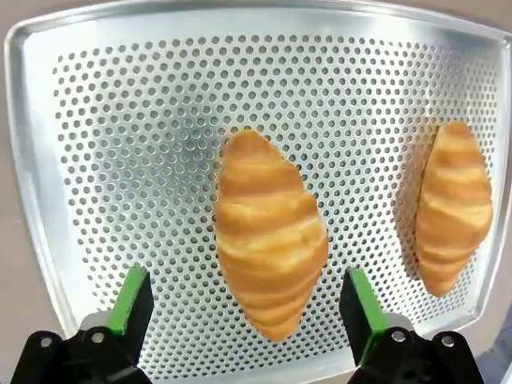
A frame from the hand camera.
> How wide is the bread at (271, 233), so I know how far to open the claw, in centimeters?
Probably around 6.6cm.
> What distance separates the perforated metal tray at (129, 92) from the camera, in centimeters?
The perforated metal tray at (129, 92) sits about 18.9cm away.
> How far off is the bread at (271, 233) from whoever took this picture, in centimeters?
Roughly 18.1cm from the viewpoint.
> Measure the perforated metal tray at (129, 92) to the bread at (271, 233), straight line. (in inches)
It comes to 4.6in.
